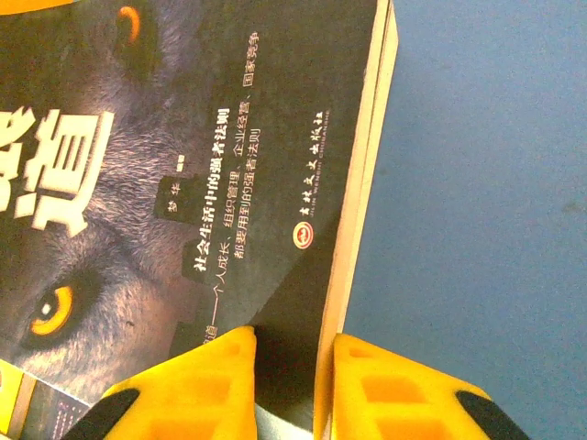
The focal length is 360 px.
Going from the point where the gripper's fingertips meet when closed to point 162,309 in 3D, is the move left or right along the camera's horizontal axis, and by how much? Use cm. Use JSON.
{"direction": "left", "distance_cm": 3.9}

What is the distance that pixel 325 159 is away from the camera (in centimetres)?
8.7

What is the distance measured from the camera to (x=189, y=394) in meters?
0.067

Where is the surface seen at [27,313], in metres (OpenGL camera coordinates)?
(-0.098, -0.035, -0.129)

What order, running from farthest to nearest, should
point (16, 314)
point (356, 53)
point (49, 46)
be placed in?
point (49, 46), point (16, 314), point (356, 53)

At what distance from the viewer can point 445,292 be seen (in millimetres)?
105

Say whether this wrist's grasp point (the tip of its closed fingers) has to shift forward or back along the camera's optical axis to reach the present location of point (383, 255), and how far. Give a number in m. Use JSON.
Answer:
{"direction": "forward", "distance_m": 0.021}

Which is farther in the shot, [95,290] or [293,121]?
[95,290]

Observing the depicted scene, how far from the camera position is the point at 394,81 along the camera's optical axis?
0.128 meters

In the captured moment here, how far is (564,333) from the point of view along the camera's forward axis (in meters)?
0.092

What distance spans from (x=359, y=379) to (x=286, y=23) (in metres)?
0.092

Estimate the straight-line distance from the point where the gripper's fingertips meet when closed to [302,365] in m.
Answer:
0.011

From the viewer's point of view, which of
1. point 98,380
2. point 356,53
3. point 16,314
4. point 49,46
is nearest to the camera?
point 356,53

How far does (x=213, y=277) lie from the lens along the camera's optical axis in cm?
9.8

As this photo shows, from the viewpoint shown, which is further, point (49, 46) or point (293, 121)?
point (49, 46)

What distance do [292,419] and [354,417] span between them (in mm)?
30

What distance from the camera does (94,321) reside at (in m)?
0.115

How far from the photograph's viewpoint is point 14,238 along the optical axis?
0.144 metres

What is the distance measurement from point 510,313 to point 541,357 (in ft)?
0.042

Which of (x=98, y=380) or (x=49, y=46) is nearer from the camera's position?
(x=98, y=380)

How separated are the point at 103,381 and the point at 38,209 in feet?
0.248

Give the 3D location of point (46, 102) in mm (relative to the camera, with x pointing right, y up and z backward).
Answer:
(-105, 48, -149)

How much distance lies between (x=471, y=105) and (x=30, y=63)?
18.4 cm

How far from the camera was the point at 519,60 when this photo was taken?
4.45 inches

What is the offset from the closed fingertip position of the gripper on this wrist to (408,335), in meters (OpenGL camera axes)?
(0.033, 0.000, -0.012)

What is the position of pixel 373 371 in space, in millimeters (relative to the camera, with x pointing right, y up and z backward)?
(15, -31, -71)
